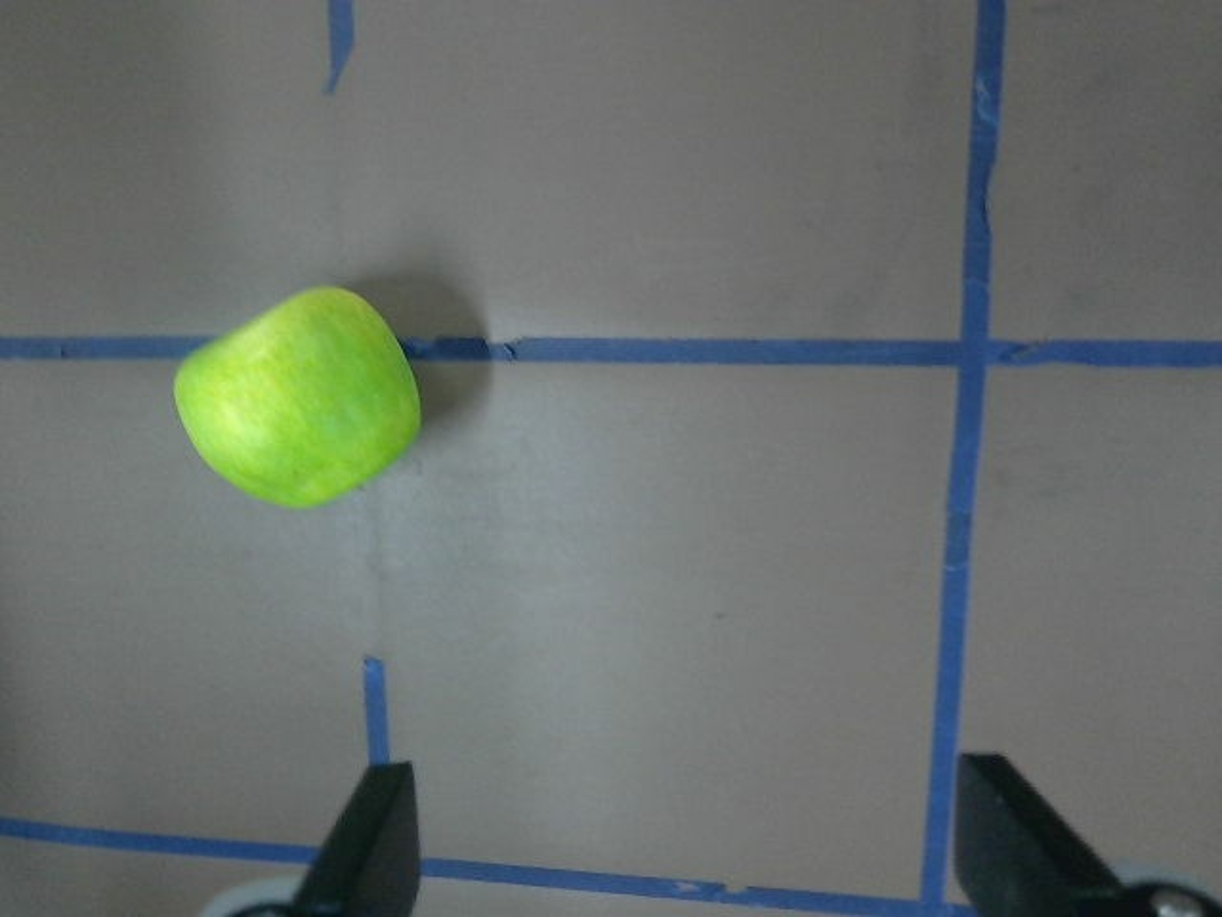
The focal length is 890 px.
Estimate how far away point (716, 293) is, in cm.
34.3
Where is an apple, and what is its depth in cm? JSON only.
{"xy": [298, 405], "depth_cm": 29.7}
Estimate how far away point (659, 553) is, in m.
0.367
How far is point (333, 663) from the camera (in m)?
0.399
